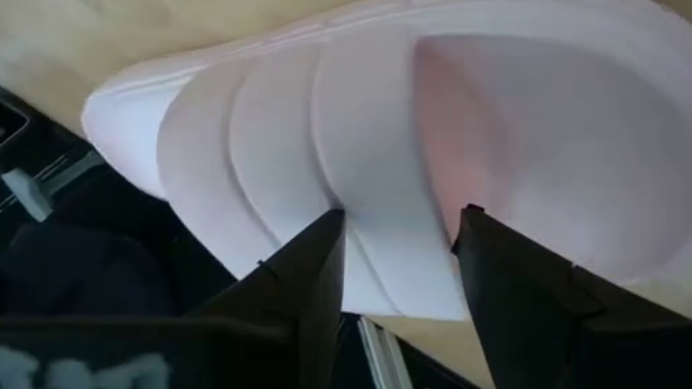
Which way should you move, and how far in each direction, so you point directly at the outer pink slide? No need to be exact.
Depth aside, aligning with the outer pink slide needs a move of 3 centimeters right and 3 centimeters up.
